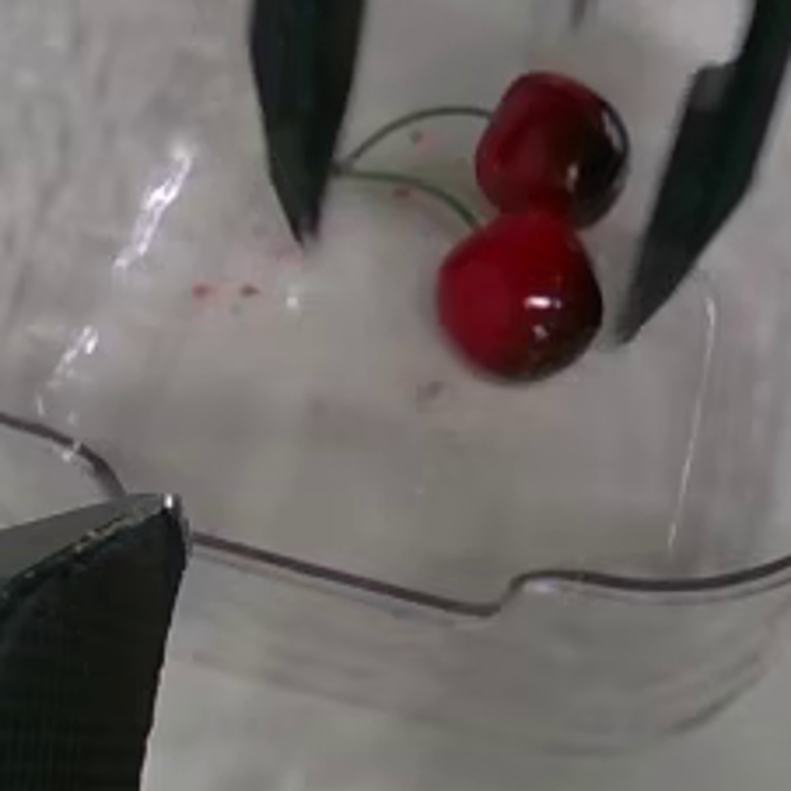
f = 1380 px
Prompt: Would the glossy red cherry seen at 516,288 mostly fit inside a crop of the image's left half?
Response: no

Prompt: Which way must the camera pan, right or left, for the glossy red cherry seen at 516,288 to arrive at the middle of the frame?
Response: right

